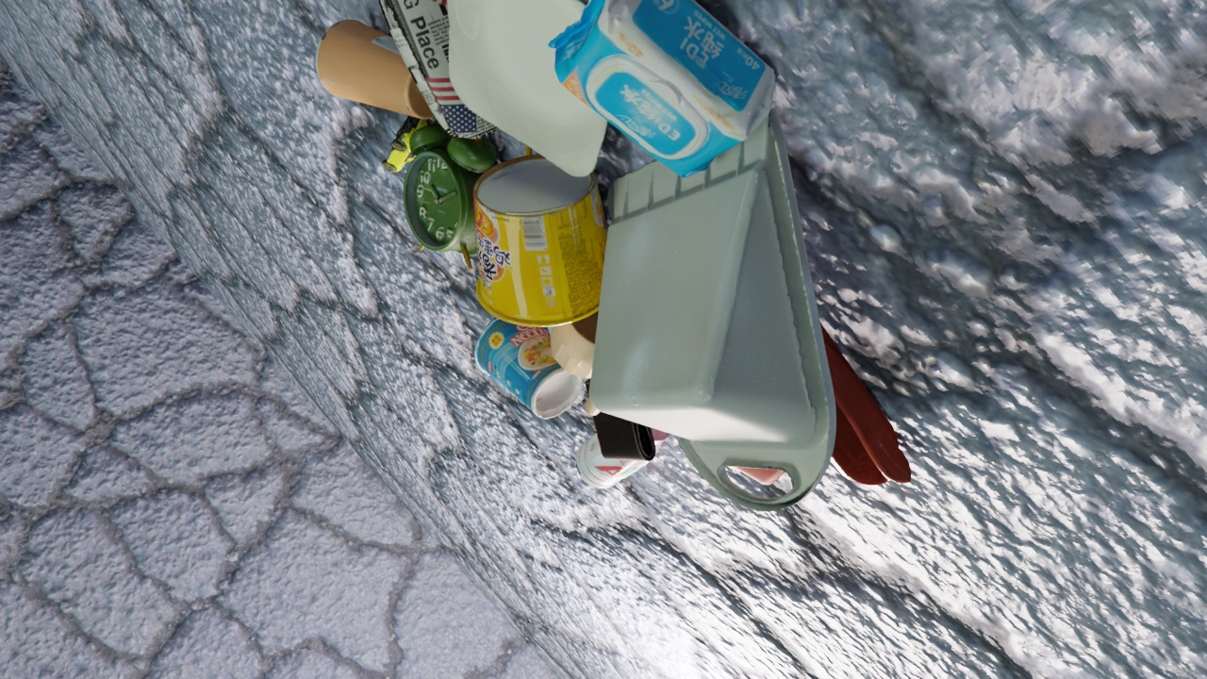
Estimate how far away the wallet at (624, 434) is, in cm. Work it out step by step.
Endpoints: (596, 435), (653, 435)
Real size ≈ 6.1 cm
Apparent size = 653 − 596 = 57 px
Focal length ≈ 870 px
Depth = focal length × real size / apparent size = 870 × 6.1 / 57 = 93.1 cm
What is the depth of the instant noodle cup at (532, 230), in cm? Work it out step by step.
Endpoints: (537, 155), (537, 327)
Real size ≈ 15.5 cm
Apparent size = 327 − 155 = 172 px
Depth = focal length × real size / apparent size = 870 × 15.5 / 172 = 78.4 cm
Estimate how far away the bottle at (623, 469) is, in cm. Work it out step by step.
Endpoints: (580, 446), (667, 439)
Real size ≈ 10.5 cm
Apparent size = √((667 − 580)² + (446 − 439)²) = 87 px
Depth = focal length × real size / apparent size = 870 × 10.5 / 87 = 105.0 cm
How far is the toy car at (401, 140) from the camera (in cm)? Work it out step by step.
Endpoints: (417, 118), (391, 171)
Real size ≈ 6.6 cm
Apparent size = √((417 − 391)² + (171 − 118)²) = 59 px
Depth = focal length × real size / apparent size = 870 × 6.6 / 59 = 97.3 cm
